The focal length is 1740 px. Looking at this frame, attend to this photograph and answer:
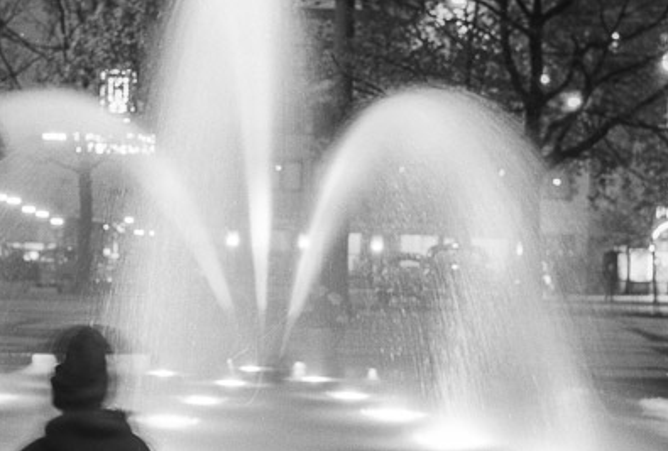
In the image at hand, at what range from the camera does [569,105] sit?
110ft

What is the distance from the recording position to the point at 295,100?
32.2 meters

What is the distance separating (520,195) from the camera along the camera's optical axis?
32.7 metres

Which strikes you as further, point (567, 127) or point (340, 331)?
point (567, 127)

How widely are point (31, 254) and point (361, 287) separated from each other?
11.9 m

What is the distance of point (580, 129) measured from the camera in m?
33.4

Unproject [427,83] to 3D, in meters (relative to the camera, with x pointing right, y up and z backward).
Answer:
(1.69, 2.57, -31.39)

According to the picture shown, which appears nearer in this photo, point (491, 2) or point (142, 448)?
point (142, 448)

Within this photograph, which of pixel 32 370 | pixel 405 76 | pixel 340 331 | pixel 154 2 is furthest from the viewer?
pixel 154 2

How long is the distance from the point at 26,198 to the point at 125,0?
1334 centimetres

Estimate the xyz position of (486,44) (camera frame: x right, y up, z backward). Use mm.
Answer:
(2784, 3309, -31661)

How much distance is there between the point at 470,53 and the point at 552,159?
2.66 metres

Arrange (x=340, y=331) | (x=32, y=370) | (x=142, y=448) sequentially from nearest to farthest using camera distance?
(x=142, y=448) → (x=32, y=370) → (x=340, y=331)

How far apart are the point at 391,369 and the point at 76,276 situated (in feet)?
92.2

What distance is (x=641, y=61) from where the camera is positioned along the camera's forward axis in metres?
31.3

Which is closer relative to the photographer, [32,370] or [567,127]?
[32,370]

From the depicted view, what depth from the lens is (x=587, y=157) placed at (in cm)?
3423

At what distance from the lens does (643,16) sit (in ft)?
104

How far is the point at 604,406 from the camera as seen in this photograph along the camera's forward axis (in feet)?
58.0

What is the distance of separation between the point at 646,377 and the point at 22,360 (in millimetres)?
8010

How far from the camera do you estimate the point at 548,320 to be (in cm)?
3620

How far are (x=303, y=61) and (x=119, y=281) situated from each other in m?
18.6

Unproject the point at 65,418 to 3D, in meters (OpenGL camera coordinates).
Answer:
(-0.62, -0.45, -4.05)
